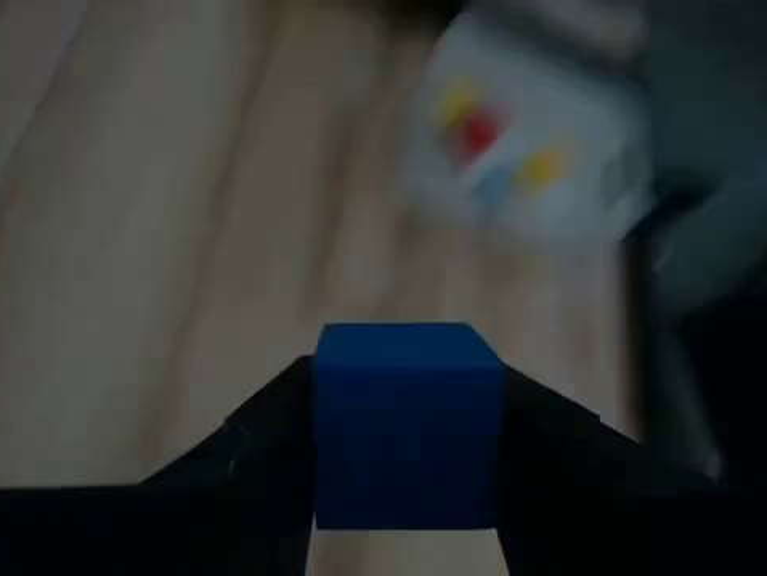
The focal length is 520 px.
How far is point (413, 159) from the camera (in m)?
0.436
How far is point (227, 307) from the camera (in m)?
0.342
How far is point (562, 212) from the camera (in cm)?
43.3
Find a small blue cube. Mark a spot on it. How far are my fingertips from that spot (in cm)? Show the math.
Where the fingertips would meet: pixel (399, 378), depth ~ 10.9 cm
Small blue cube: pixel (409, 376), depth ~ 8.5 cm
Forward = object depth - fingertip depth = 8.5 - 10.9 = -2.4 cm
Right of the fingertips ~ -0.1 cm
Down from the fingertips ~ -0.4 cm
Straight-line distance = sqrt(forward**2 + right**2 + down**2) = sqrt((-2.4)**2 + (-0.1)**2 + (-0.4)**2) = 2.4 cm
